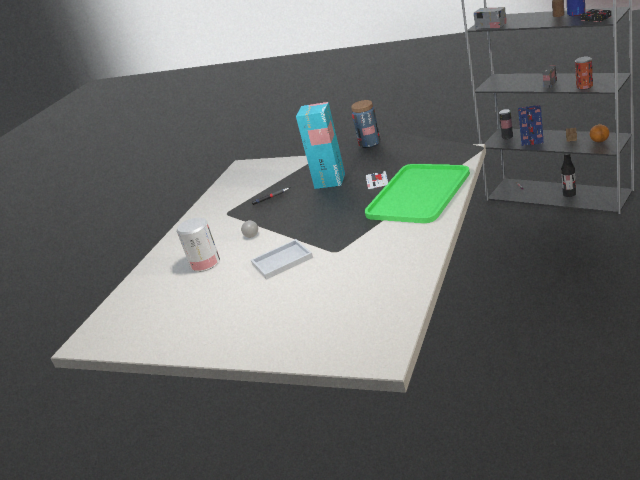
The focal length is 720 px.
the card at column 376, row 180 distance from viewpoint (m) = 1.90
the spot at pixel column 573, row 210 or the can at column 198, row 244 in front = can at column 198, row 244
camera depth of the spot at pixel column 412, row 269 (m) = 1.50
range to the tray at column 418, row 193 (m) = 1.78
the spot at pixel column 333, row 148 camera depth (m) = 1.88
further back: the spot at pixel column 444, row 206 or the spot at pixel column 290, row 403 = spot at pixel column 290, row 403
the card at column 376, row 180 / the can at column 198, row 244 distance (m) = 0.52
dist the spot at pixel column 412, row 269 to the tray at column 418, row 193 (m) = 0.33
